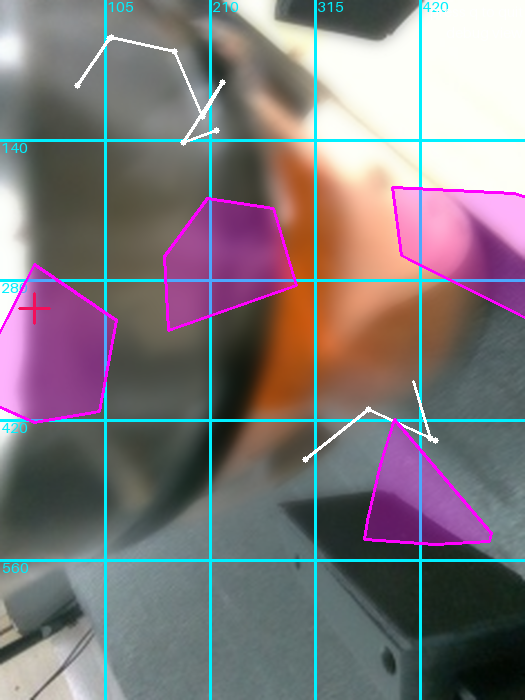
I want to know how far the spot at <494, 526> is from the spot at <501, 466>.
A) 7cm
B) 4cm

B) 4cm

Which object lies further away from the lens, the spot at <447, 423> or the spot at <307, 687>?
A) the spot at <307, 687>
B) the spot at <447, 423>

A) the spot at <307, 687>

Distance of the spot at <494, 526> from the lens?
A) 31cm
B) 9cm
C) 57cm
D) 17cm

A) 31cm

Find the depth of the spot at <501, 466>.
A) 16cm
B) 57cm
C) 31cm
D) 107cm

C) 31cm

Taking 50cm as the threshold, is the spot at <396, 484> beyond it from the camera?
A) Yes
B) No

B) No

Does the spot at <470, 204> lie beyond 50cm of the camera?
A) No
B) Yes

A) No

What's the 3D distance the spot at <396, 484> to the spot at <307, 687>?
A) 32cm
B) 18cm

B) 18cm

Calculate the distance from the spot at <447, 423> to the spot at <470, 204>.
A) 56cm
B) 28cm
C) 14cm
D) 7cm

C) 14cm

